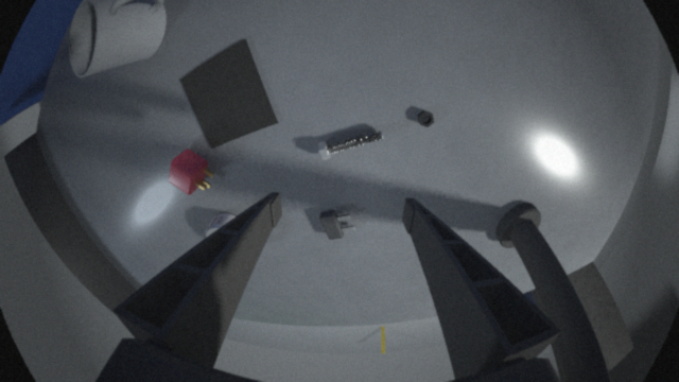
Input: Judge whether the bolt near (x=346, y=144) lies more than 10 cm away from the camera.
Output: Yes.
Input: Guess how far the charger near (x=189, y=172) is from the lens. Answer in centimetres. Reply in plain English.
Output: The scene depth at the charger near (x=189, y=172) is 23.9 cm.
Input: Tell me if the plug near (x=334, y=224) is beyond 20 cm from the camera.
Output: Yes.
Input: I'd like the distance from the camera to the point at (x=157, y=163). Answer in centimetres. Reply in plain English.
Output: The point at (x=157, y=163) lies at roughly 28.3 cm from the camera.
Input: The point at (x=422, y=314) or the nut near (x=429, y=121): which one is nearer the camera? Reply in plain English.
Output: Between the nut near (x=429, y=121) and the point at (x=422, y=314), the nearer to the camera turns out to be the nut near (x=429, y=121).
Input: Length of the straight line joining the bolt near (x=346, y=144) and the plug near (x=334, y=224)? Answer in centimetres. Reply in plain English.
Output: A string stretched from the bolt near (x=346, y=144) to the plug near (x=334, y=224) would measure 11.6 cm.
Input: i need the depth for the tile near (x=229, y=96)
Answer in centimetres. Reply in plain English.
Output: The tile near (x=229, y=96) is at a depth of 21.9 cm.
